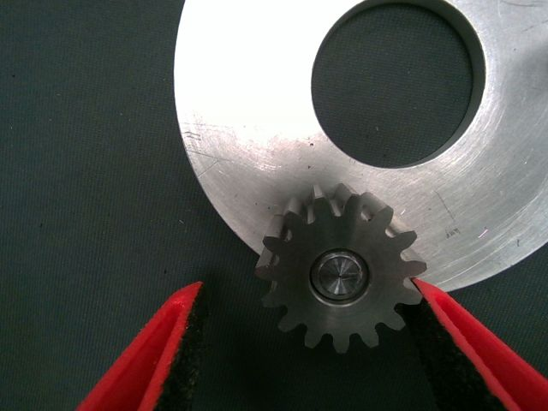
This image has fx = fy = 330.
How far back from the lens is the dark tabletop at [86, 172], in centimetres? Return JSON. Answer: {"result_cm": 12.0}
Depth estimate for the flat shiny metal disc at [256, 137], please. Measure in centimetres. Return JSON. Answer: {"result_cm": 10.7}
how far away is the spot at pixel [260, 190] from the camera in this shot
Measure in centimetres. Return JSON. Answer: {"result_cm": 11.0}
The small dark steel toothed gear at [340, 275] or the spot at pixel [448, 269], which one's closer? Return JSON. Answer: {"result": "small dark steel toothed gear at [340, 275]"}
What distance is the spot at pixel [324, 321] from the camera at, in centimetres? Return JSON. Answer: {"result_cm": 8.5}
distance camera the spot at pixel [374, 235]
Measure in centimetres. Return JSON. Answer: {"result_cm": 8.1}
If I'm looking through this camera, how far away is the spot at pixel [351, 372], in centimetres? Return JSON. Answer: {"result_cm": 12.2}
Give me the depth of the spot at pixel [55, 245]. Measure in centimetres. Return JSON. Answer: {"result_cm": 12.6}
